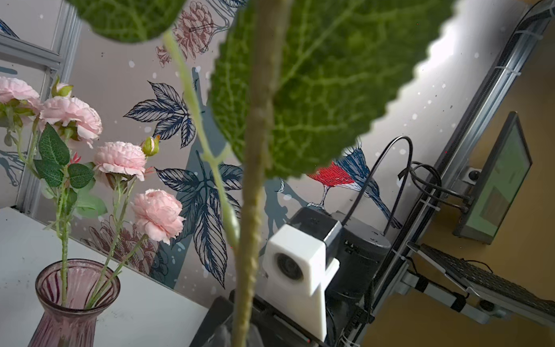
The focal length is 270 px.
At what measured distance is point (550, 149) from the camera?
773 mm

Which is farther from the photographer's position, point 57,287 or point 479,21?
point 479,21

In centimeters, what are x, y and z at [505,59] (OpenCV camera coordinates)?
(49.1, -23.3, 69.4)

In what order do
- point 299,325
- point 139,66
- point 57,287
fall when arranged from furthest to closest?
point 139,66, point 57,287, point 299,325

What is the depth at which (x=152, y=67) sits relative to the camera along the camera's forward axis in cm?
66.5

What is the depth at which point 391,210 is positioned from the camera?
0.751 m

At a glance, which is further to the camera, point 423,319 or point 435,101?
point 423,319

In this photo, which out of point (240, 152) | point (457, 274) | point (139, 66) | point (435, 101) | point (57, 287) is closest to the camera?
point (240, 152)

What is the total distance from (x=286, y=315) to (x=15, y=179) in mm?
887

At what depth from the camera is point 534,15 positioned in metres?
0.669

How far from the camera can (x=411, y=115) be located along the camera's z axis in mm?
713

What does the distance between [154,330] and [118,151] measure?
0.418 metres

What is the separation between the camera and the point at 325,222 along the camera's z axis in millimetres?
184

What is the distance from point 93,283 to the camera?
34.0cm

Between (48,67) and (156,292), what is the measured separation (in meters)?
0.614

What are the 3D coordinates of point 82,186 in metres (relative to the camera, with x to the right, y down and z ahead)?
(-0.247, 0.015, 0.305)

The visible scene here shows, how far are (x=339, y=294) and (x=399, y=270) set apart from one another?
559 millimetres

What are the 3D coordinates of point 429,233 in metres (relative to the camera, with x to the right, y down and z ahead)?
(0.393, 0.151, 0.790)

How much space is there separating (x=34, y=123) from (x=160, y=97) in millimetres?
377

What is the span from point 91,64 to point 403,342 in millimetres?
1149

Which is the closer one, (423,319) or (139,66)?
(139,66)

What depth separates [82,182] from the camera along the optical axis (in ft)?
0.999

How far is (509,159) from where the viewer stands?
630 mm
